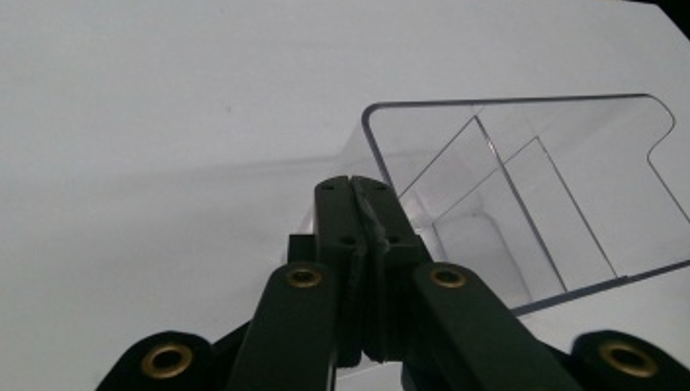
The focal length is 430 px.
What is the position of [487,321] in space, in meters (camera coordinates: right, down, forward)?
(0.022, 0.019, 0.065)

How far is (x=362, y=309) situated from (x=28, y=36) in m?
0.23

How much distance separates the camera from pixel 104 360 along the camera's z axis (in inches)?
5.93

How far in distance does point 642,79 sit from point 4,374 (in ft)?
1.56

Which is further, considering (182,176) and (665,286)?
(665,286)

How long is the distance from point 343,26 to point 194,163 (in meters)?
0.15

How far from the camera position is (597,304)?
0.799 feet

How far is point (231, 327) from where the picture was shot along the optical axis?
0.563 feet

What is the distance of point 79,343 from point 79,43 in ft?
0.50

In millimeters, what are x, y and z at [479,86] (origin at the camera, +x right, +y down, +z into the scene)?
(93, -75, 301)

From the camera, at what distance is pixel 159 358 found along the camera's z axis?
5.9cm

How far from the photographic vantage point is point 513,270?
23.4 centimetres

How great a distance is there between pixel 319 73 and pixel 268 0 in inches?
2.51

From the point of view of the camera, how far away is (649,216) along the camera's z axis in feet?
0.54

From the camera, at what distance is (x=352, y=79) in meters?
0.26

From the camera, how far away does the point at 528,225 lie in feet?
0.83

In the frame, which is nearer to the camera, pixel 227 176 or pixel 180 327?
pixel 180 327

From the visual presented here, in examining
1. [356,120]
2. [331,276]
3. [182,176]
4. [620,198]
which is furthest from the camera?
[356,120]

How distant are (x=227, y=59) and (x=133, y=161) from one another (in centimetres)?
8.4

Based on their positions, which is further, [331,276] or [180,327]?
[180,327]

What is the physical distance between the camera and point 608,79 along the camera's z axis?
363 mm

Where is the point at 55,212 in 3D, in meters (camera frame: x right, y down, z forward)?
(-0.121, 0.007, 0.170)

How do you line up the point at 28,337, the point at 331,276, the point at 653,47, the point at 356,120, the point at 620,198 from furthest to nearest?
the point at 653,47, the point at 356,120, the point at 620,198, the point at 28,337, the point at 331,276
